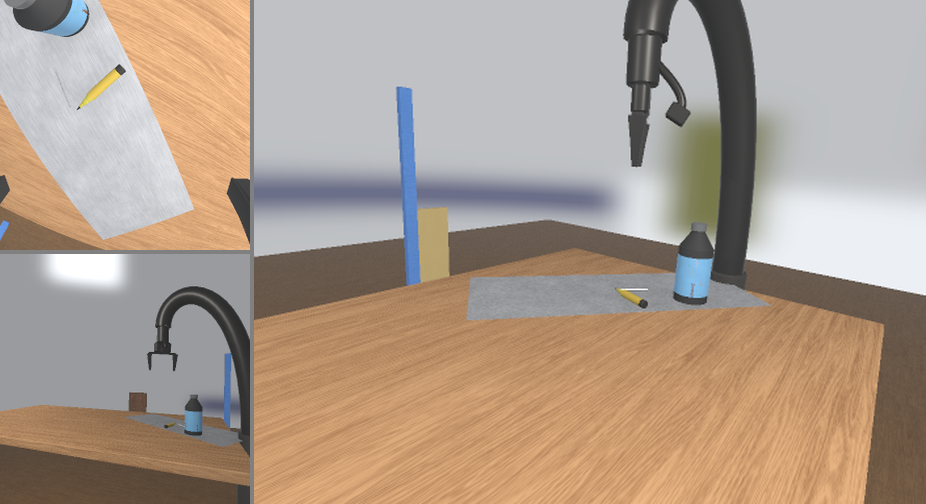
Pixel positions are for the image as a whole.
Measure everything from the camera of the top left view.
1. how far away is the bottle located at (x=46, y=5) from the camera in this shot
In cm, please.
Depth: 17.4 centimetres.
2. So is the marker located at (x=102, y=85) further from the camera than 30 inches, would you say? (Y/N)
N.
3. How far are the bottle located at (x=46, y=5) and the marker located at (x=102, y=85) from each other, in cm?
It's about 15.2 centimetres.
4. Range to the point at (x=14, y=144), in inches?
About 14.2 inches from the camera.
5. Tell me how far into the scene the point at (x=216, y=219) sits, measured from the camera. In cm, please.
About 40.3 centimetres.
